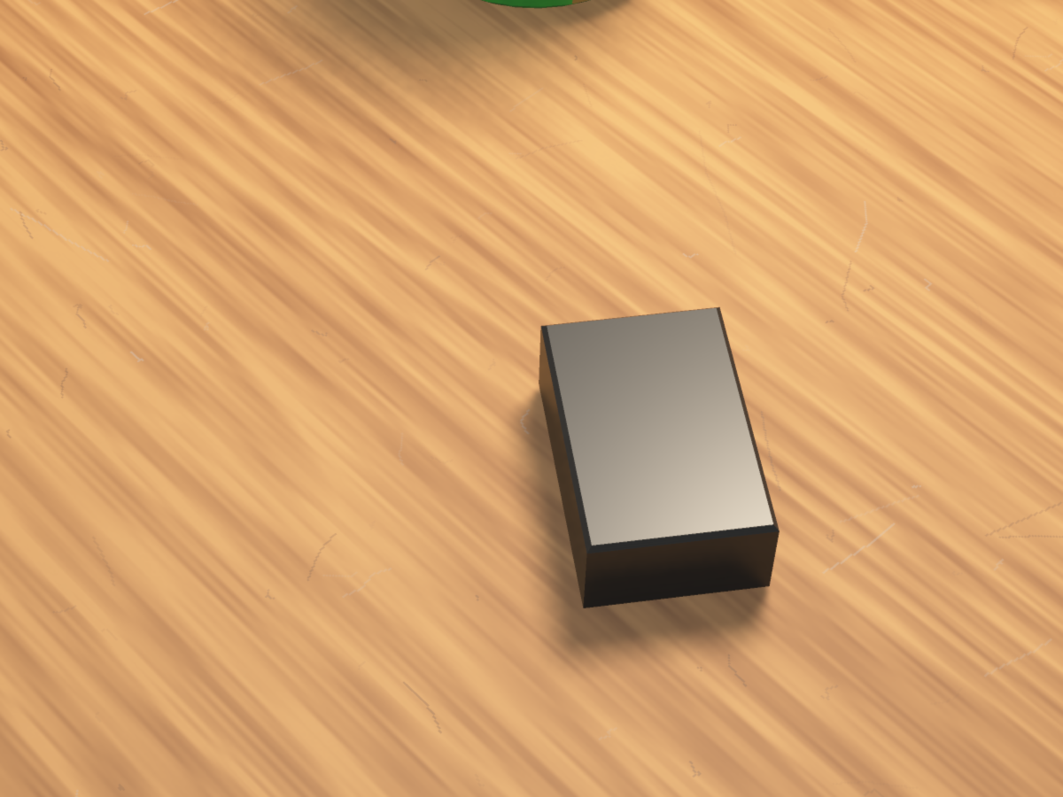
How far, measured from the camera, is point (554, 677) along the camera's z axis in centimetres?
46.1

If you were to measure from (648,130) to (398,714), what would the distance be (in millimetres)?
170

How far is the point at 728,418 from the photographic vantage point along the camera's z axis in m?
0.475

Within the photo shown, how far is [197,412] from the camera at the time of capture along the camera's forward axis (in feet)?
1.642

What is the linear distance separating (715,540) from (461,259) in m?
0.107

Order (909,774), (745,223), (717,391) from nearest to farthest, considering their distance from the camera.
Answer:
(909,774)
(717,391)
(745,223)

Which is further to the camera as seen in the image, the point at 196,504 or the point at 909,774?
the point at 196,504

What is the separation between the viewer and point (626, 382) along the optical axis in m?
0.480

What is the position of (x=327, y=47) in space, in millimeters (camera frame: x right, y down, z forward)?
(-50, -87, 571)

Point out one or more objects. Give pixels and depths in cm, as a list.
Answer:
- block (655, 458): 46.8 cm

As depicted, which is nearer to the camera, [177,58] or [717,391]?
[717,391]

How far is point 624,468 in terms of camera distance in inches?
18.35

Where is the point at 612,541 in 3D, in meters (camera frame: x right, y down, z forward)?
(0.016, 0.028, 0.455)

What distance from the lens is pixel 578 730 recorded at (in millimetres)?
454

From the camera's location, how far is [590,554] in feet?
1.493

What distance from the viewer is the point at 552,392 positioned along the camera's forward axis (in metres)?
0.483

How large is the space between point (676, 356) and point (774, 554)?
4.8 cm
